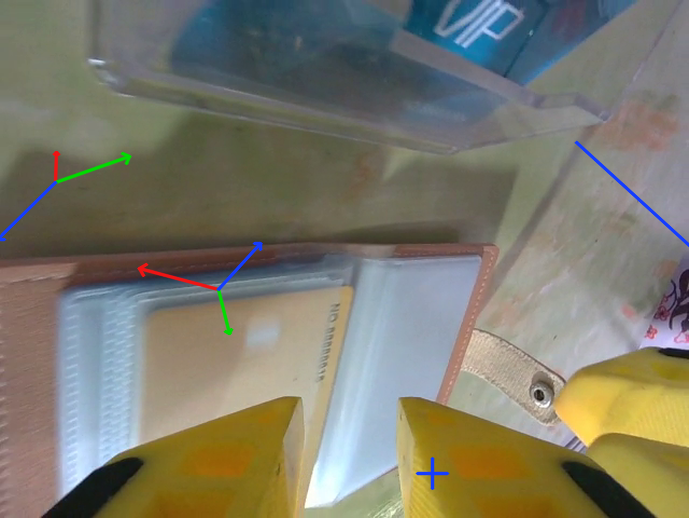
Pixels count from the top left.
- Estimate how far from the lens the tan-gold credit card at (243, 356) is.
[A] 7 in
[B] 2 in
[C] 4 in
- [C]
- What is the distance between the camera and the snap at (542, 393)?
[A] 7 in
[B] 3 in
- [A]
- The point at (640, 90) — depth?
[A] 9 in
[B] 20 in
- [A]
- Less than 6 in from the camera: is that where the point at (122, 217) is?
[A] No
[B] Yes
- [B]
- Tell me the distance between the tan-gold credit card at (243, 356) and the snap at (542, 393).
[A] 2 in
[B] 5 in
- [B]
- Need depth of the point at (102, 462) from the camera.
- 4 in
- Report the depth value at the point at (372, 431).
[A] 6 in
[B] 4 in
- [A]
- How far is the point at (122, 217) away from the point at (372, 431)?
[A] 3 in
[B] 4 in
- [B]
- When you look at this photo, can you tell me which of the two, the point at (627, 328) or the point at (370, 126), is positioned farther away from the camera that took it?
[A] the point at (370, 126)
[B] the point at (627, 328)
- [B]
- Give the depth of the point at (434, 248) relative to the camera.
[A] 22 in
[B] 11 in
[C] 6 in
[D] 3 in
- [C]
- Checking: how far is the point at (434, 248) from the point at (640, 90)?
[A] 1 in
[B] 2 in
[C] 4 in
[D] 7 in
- [D]
